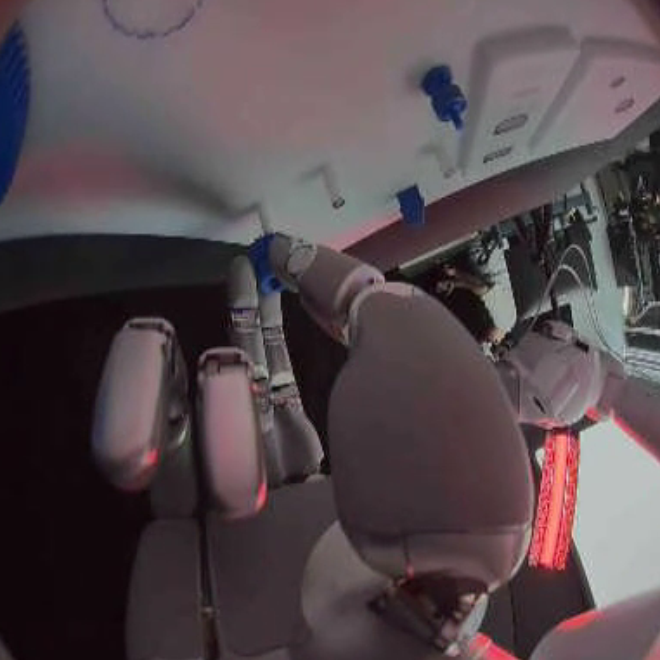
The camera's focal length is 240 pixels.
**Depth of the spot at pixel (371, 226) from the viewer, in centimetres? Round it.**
24 cm.

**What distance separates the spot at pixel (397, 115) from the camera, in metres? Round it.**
0.09 m.

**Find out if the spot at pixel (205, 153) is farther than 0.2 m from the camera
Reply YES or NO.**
NO.

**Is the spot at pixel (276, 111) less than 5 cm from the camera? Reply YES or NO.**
NO.

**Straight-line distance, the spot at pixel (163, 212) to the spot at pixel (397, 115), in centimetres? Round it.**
12 cm.

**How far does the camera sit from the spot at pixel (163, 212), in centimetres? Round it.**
9 cm.

